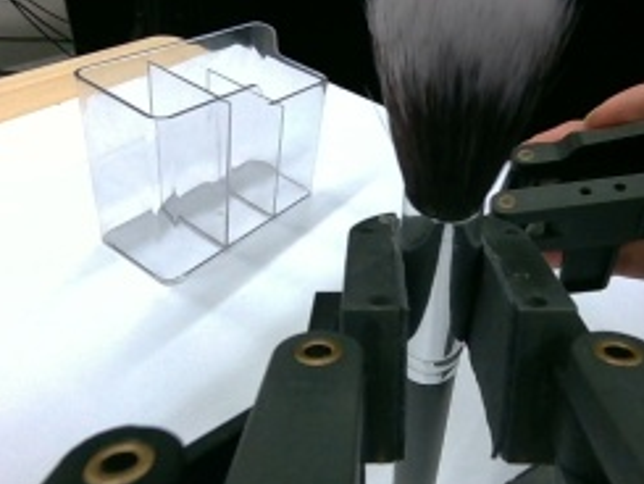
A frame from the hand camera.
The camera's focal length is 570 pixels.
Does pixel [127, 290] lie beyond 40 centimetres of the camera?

no

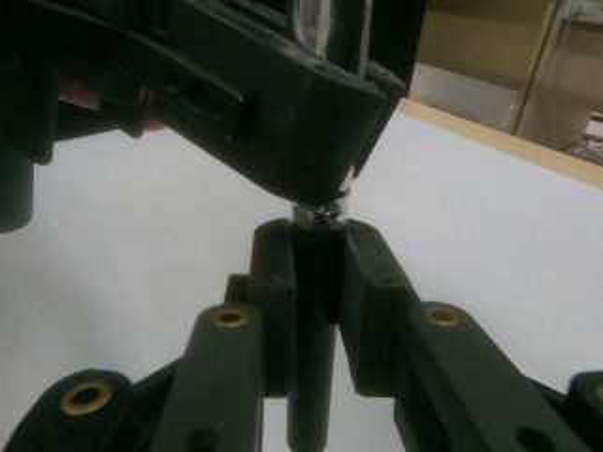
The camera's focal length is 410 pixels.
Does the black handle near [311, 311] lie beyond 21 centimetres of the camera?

no

